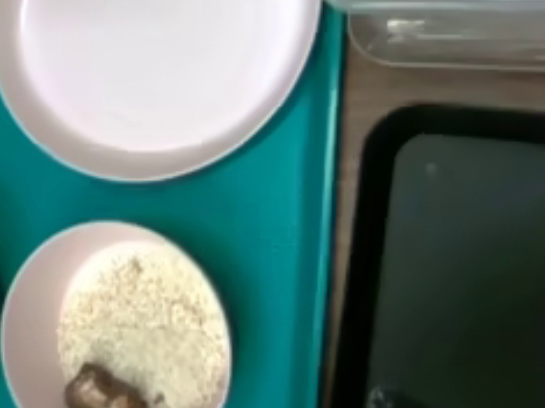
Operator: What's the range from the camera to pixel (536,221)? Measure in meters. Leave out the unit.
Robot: 0.361
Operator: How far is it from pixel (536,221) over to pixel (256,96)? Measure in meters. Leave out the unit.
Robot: 0.134
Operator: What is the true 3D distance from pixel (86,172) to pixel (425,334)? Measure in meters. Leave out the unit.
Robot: 0.178
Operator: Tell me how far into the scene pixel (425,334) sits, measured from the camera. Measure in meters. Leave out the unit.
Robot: 0.370
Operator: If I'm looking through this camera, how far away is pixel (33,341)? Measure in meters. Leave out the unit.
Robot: 0.383
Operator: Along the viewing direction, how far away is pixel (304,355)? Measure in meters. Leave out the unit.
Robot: 0.375
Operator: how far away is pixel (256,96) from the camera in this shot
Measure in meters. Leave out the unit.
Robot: 0.382
